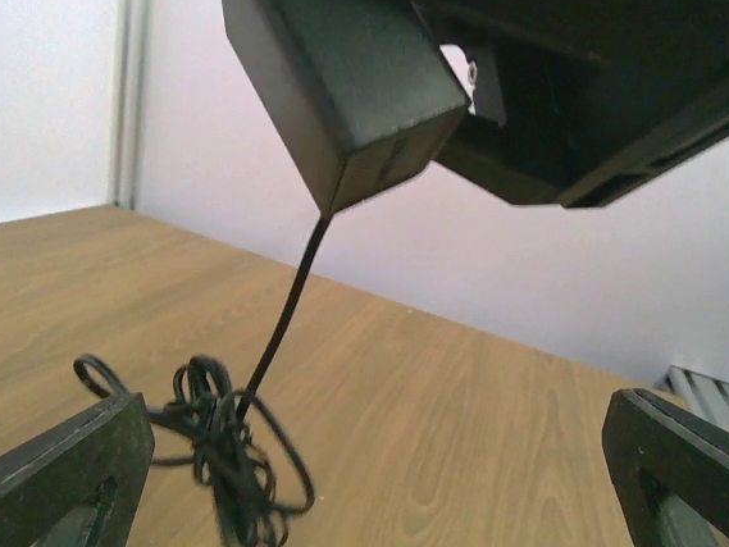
(1) My hand camera: how far up or down to the block from my aim? A rough figure will do.
Solution: 6cm up.
